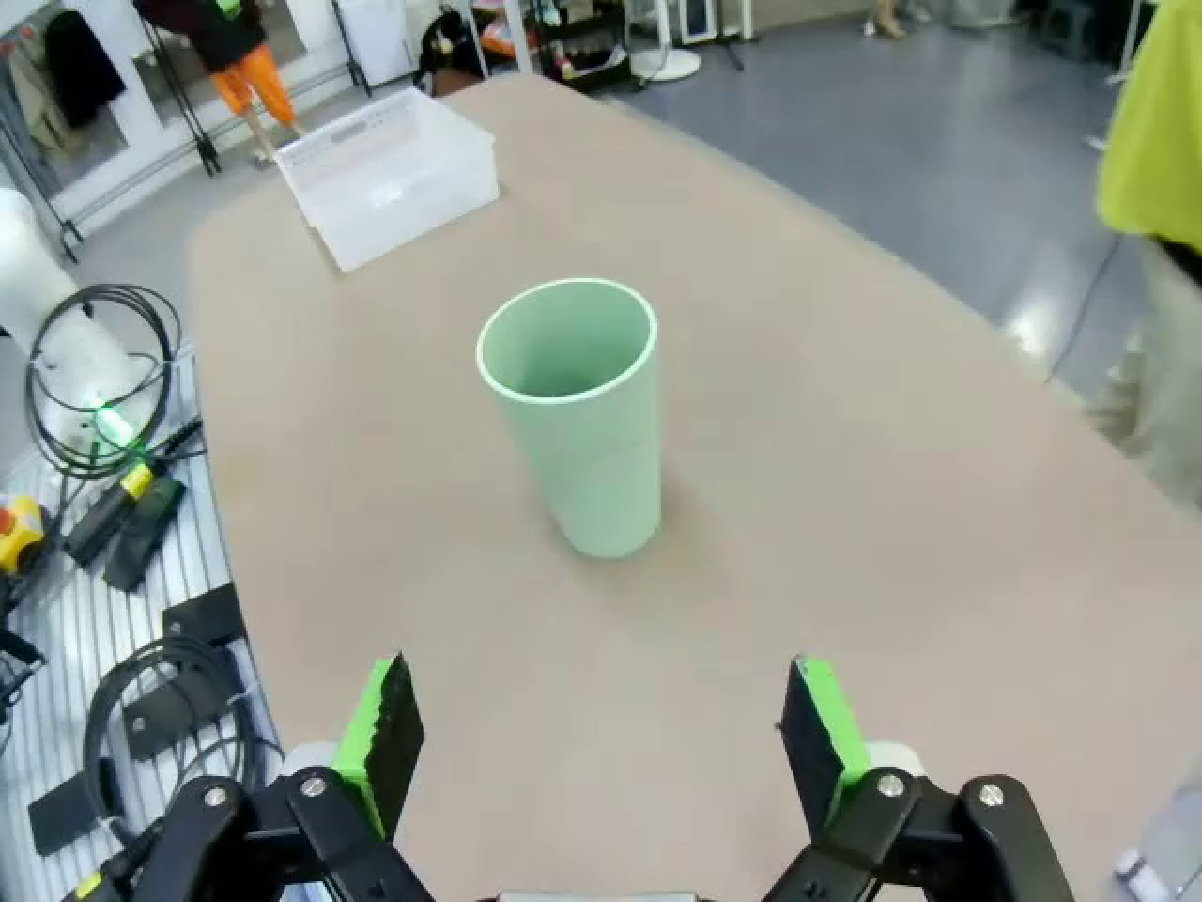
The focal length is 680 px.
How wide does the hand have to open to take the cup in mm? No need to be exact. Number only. 77
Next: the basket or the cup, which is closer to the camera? cup
